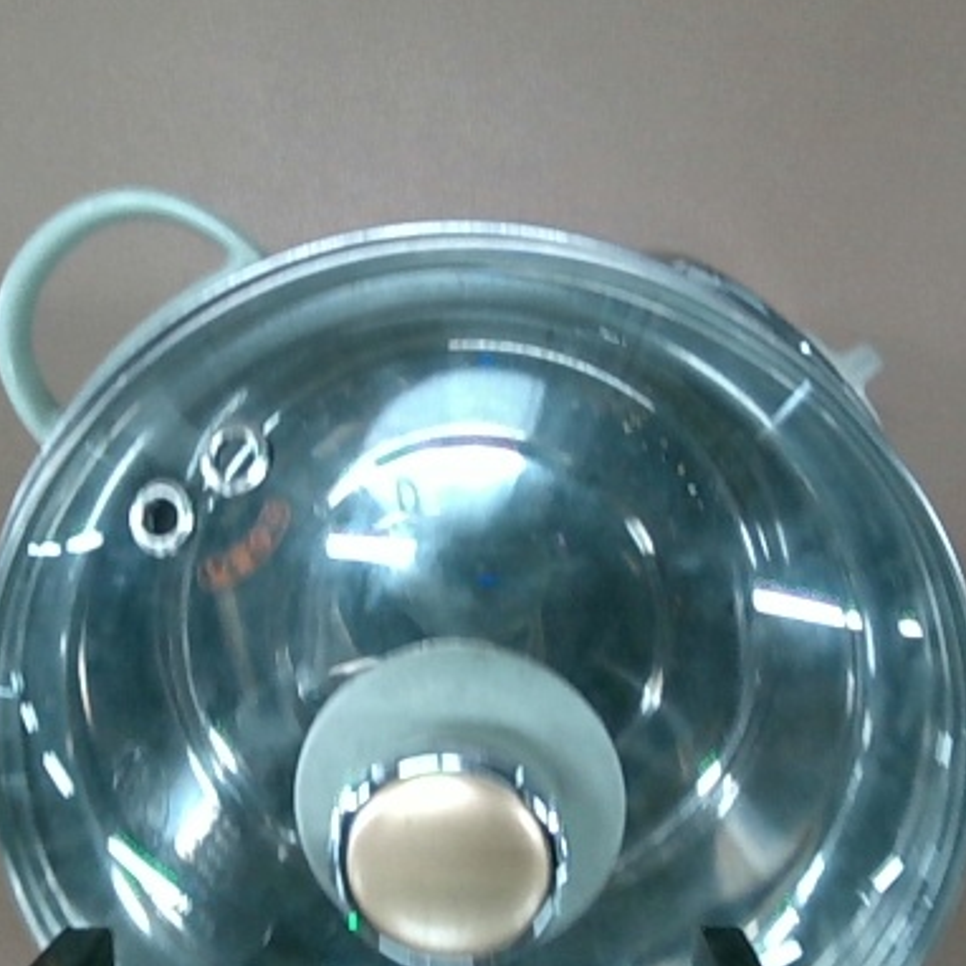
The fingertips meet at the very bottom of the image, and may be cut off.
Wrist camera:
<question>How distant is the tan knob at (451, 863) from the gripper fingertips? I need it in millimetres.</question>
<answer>About 19 mm</answer>
